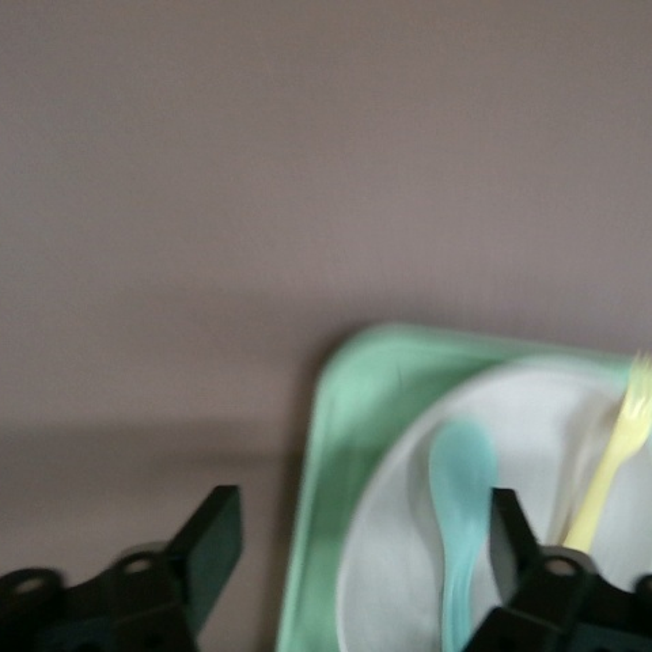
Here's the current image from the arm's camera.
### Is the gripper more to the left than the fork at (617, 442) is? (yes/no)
Yes

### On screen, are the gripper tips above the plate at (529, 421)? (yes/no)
No.

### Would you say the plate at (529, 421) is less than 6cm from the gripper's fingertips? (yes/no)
No

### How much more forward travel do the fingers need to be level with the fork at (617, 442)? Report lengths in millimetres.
Approx. 64mm.

